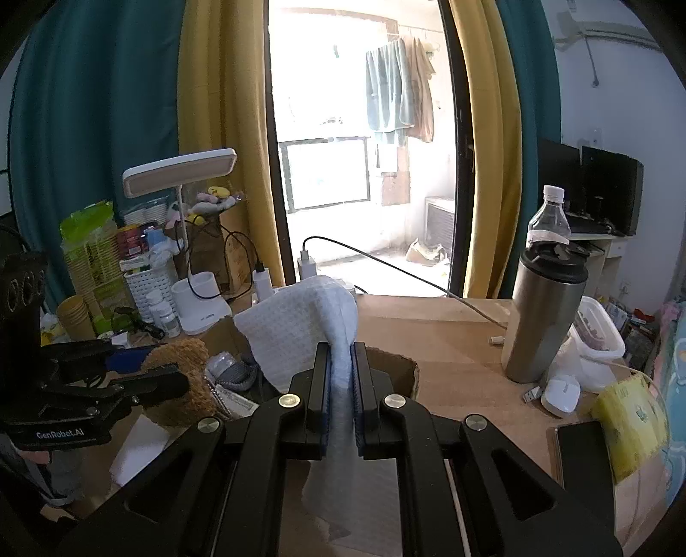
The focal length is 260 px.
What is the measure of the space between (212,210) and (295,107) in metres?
1.569

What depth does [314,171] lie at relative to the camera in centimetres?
191.3

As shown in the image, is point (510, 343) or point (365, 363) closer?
point (365, 363)

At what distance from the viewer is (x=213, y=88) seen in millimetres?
452

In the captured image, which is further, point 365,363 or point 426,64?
point 426,64

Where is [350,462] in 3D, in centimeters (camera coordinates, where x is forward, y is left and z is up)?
(8.2, -0.4, -6.9)

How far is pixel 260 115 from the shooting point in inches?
19.31

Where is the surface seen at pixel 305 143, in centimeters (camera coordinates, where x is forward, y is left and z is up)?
(182.0, 25.2, 104.1)

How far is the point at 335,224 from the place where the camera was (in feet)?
6.985

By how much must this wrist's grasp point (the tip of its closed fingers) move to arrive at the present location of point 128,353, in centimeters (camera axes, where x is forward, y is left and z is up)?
(1.8, 15.9, -1.9)

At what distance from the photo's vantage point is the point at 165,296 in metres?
0.437

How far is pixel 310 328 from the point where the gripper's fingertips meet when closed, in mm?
20

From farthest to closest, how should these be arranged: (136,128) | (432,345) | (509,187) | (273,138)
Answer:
(509,187), (273,138), (136,128), (432,345)

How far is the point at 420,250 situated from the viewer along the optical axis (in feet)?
6.694

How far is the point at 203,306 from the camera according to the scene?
1.487 feet

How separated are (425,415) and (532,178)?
104.4 cm

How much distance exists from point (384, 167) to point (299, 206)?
0.757m

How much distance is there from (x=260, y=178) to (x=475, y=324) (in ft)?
1.719

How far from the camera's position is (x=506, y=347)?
28.0cm

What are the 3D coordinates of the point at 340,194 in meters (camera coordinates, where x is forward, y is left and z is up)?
(1.992, -0.010, 0.666)

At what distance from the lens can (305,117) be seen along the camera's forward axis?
1.639m

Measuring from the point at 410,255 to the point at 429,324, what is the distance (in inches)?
70.58

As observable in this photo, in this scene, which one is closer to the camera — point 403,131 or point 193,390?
point 193,390

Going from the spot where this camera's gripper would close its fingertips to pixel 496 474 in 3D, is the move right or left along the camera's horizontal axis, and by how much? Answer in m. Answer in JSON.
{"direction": "right", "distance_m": 0.037}

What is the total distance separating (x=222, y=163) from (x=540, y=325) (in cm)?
42.8

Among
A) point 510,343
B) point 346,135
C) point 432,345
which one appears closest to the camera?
point 510,343

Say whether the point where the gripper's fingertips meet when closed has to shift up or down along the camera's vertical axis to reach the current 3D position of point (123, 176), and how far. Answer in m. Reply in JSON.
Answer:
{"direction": "up", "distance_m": 0.155}
